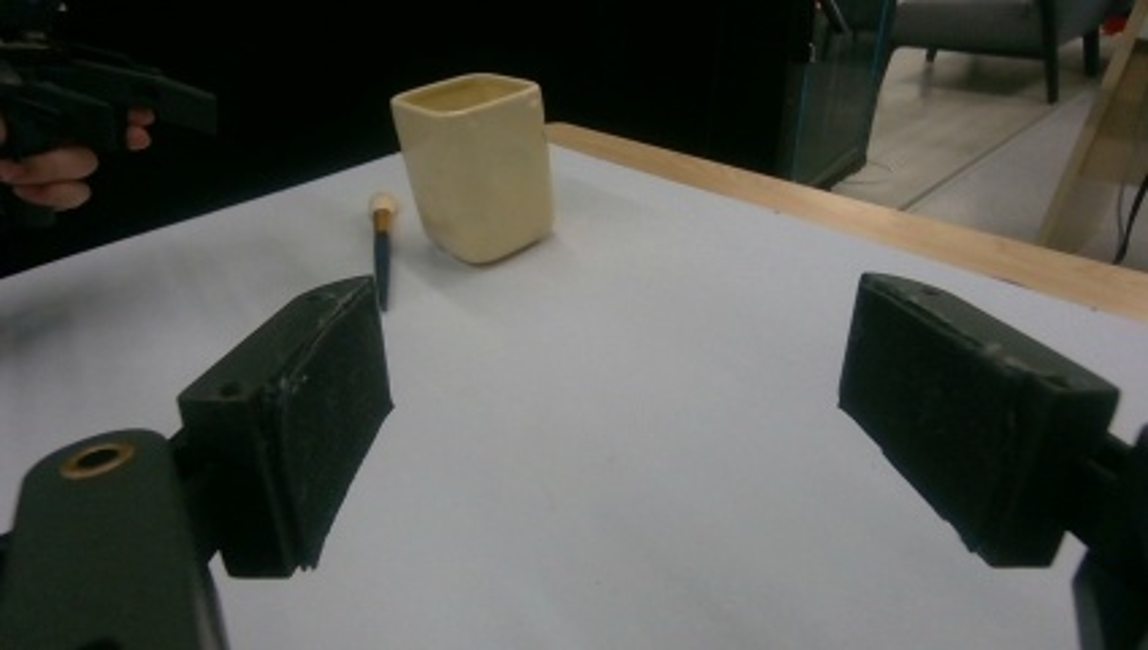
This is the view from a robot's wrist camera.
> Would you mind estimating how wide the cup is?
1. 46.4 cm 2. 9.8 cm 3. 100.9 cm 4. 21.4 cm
2
